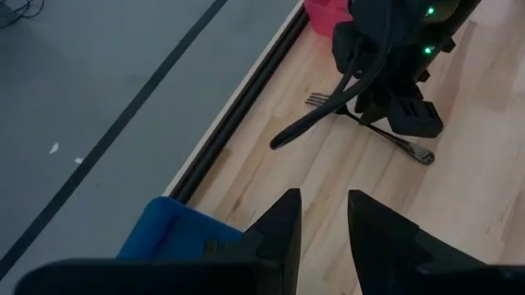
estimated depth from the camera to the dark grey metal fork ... 41cm
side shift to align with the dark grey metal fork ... right by 15cm
